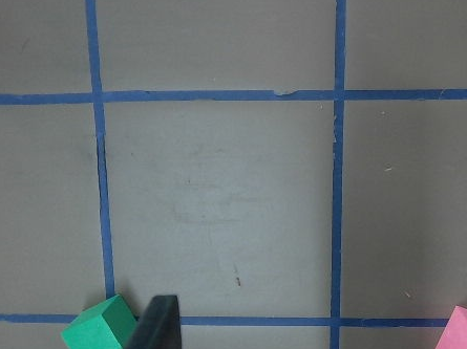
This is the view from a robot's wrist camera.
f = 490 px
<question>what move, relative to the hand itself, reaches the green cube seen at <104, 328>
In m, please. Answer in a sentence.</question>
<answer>In the end effector's own frame, reaching the green cube seen at <104, 328> takes a move of 0.199 m to the left, 0.164 m down and 0.285 m forward.</answer>
